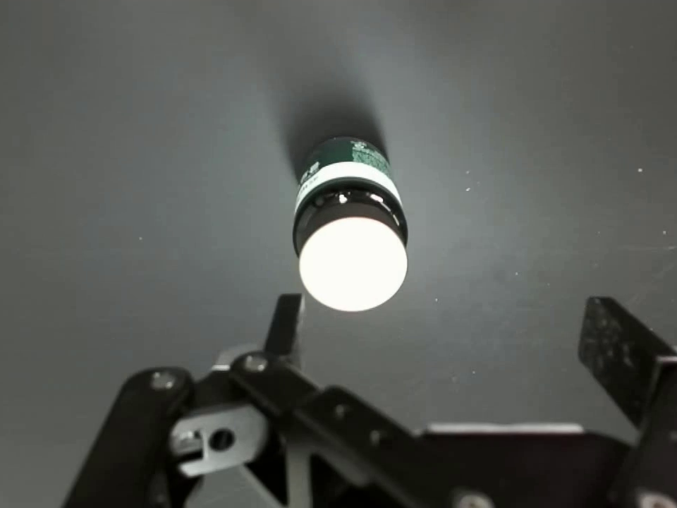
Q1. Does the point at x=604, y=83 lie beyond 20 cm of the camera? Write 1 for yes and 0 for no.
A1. 1

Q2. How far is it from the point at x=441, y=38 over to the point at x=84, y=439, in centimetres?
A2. 46.2 cm

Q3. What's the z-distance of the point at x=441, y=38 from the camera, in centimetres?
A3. 31.9 cm

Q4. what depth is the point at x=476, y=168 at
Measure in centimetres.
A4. 36.3 cm

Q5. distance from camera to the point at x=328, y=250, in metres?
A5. 0.261 m

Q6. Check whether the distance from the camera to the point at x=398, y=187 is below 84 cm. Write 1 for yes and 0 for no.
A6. 1

